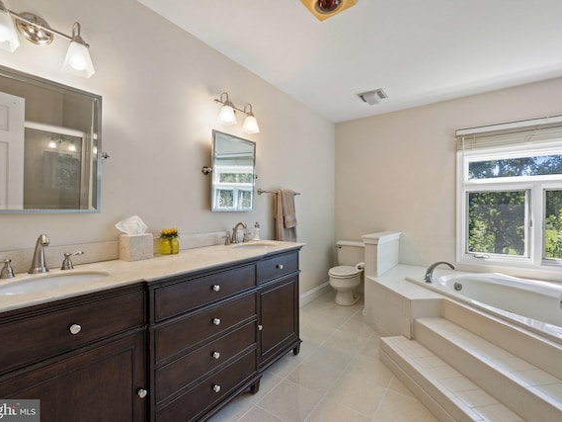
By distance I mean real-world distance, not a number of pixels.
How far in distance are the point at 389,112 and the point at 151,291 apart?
327cm

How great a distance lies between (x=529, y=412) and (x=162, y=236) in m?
2.12

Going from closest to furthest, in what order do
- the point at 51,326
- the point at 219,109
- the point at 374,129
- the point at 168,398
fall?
the point at 51,326 → the point at 168,398 → the point at 219,109 → the point at 374,129

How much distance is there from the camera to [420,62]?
2135mm

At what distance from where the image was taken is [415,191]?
3.03 metres

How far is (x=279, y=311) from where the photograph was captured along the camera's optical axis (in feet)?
6.00

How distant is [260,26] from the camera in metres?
1.74

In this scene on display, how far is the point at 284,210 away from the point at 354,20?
159 cm

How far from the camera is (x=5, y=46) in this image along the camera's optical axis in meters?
1.12

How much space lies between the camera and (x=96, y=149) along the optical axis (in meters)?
1.36

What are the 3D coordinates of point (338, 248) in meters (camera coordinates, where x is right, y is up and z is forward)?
(0.77, -0.50, 3.37)

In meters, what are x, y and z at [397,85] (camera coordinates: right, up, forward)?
(1.17, 1.26, 2.53)

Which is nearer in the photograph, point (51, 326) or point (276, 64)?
point (51, 326)

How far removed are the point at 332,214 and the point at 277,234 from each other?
1366 millimetres

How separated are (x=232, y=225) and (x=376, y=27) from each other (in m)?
1.79

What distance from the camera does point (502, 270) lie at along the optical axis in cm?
251

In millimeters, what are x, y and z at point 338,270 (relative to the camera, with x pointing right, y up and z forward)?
(699, -718, 3072)

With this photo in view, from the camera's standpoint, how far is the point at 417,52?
200 centimetres

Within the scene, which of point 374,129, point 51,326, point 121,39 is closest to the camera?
point 51,326

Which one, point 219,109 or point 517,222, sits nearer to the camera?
point 219,109

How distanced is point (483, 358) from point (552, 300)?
1087 millimetres

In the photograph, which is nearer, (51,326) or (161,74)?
(51,326)

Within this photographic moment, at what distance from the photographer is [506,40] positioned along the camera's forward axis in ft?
5.95
